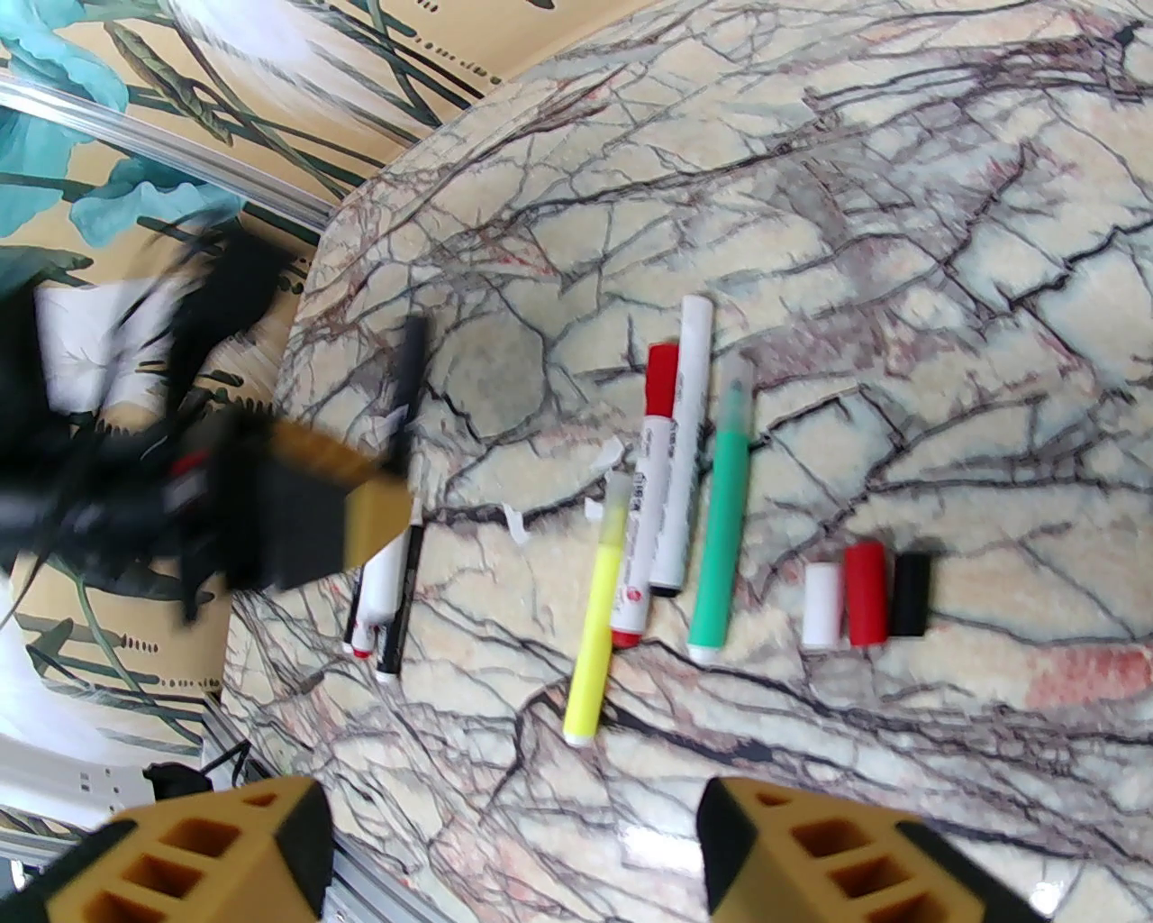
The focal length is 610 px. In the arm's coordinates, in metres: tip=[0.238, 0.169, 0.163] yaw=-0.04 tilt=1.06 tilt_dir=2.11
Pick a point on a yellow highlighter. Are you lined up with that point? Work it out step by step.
Yellow highlighter: at (590, 674)
Going straight down, the gripper lands at: (823, 693)
Error right in the image ~ -0.109 m
Error up in the image ~ 0.016 m
Image right, in the arm's axes = (cos(yaw), sin(yaw)) = (cos(-0.04), sin(-0.04)) = (0.999, -0.040)
Image up, in the arm's axes = (-sin(yaw), cos(yaw)) = (0.040, 0.999)
Move = error right * image right + error up * image up = -0.109 * (0.999, -0.040) + 0.016 * (0.040, 0.999) = (-0.108, 0.020) m
New position = tip + move = (0.238, 0.169) + (-0.108, 0.020) = (0.130, 0.189) m
Distance to move = sqrt((-0.108)**2 + 0.020**2) = 0.110 m
Lined up (within 0.02 m)? 0.110 >= 0.02, so no
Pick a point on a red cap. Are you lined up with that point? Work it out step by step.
Red cap: at (662, 353)
Going straight down, the gripper lands at: (823, 693)
Error right in the image ~ -0.057 m
Error up in the image ~ 0.163 m
Image right, in the arm's axes = (cos(yaw), sin(yaw)) = (cos(-0.04), sin(-0.04)) = (0.999, -0.040)
Image up, in the arm's axes = (-sin(yaw), cos(yaw)) = (0.040, 0.999)
Move = error right * image right + error up * image up = -0.057 * (0.999, -0.040) + 0.163 * (0.040, 0.999) = (-0.050, 0.165) m
New position = tip + move = (0.238, 0.169) + (-0.050, 0.165) = (0.188, 0.334) m
Distance to move = sqrt((-0.050)**2 + 0.165**2) = 0.172 m
Lined up (within 0.02 m)? 0.172 >= 0.02, so no
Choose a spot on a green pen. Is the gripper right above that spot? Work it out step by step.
Green pen: at (734, 418)
Going straight down, the gripper lands at: (823, 693)
Error right in the image ~ -0.026 m
Error up in the image ~ 0.120 m
Image right, in the arm's axes = (cos(yaw), sin(yaw)) = (cos(-0.04), sin(-0.04)) = (0.999, -0.040)
Image up, in the arm's axes = (-sin(yaw), cos(yaw)) = (0.040, 0.999)
Move = error right * image right + error up * image up = -0.026 * (0.999, -0.040) + 0.120 * (0.040, 0.999) = (-0.021, 0.121) m
New position = tip + move = (0.238, 0.169) + (-0.021, 0.121) = (0.217, 0.290) m
Distance to move = sqrt((-0.021)**2 + 0.121**2) = 0.123 m
Lined up (within 0.02 m)? 0.123 >= 0.02, so no
